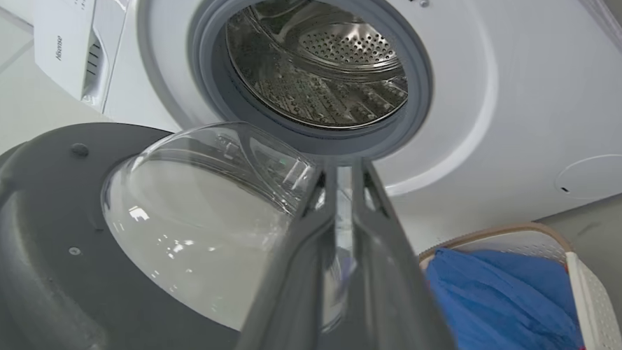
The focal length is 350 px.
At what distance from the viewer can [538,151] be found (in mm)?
443

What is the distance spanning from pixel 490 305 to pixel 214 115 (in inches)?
19.92

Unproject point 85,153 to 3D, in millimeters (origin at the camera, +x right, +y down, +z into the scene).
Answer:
(-221, -22, 352)

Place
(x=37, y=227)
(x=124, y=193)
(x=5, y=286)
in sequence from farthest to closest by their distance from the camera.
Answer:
(x=124, y=193) → (x=37, y=227) → (x=5, y=286)

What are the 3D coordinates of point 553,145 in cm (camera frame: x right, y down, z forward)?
(32.0, -3.8, 43.0)

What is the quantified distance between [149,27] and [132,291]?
0.34m

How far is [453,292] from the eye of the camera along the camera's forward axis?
0.53 m

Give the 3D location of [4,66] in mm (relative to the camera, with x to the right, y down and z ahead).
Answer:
(-842, -297, 960)

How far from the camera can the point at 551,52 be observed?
325 millimetres

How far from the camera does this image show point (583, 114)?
1.242 feet

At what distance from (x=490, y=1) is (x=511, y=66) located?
0.08m

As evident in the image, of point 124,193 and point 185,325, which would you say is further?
point 124,193

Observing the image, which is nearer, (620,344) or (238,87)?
(620,344)

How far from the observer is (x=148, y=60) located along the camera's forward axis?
1.613 feet

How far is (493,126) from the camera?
42.4 centimetres

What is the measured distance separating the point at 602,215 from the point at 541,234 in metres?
0.17

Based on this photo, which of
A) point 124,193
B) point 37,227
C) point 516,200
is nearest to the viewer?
point 37,227

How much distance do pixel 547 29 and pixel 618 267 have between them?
0.39 meters

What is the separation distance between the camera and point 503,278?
48.1cm

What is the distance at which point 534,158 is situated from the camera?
1.496ft

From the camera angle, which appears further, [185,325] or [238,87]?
[238,87]

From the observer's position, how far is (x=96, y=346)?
0.22 m

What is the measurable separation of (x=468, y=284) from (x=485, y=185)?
6.06 inches
